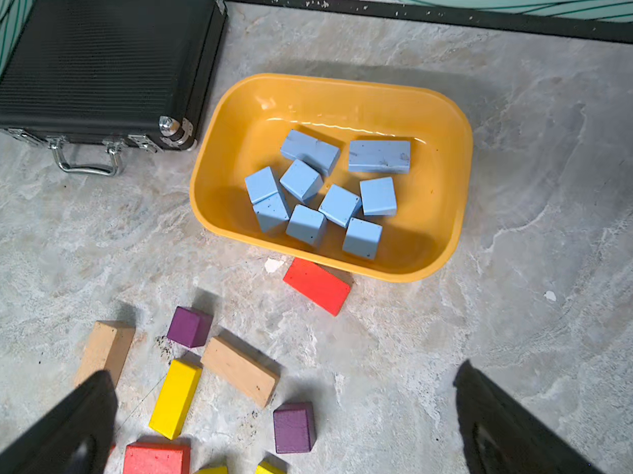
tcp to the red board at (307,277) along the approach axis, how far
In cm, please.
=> 20.2 cm
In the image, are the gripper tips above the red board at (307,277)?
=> no
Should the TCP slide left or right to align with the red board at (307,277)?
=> right
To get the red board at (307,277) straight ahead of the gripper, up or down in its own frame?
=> down
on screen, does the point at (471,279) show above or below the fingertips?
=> above
